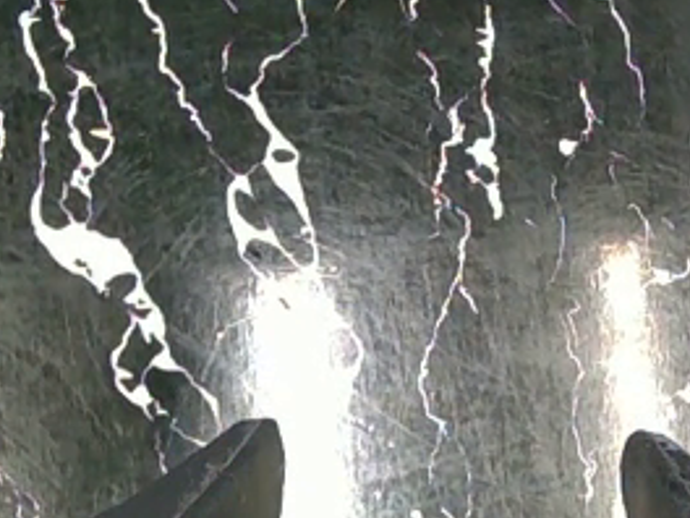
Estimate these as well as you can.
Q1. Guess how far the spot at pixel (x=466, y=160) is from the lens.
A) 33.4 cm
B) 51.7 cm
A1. A)

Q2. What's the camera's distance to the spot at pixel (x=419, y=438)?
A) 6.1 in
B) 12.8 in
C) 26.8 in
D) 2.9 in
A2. B)

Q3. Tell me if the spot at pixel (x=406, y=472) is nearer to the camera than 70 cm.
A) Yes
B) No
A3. A)

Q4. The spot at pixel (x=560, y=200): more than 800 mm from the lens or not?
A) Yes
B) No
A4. B)

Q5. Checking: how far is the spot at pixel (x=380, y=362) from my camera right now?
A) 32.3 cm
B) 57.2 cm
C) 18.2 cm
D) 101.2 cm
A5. A)

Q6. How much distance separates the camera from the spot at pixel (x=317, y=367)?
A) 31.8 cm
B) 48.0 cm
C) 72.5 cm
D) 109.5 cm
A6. A)

